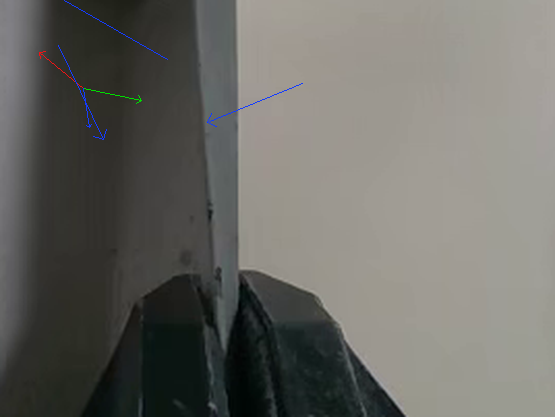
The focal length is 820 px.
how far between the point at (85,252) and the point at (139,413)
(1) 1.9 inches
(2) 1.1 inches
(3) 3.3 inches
(1) 1.9 inches
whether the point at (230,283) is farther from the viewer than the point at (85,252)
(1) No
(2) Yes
(1) No
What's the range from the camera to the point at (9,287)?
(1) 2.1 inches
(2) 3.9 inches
(2) 3.9 inches
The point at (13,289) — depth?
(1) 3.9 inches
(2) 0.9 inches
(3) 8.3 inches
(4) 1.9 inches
(1) 3.9 inches
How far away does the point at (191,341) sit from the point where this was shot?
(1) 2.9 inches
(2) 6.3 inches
(1) 2.9 inches
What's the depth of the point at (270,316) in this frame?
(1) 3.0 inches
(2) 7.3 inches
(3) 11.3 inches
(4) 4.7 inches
(1) 3.0 inches
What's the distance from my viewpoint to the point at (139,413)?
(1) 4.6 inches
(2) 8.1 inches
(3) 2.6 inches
(3) 2.6 inches
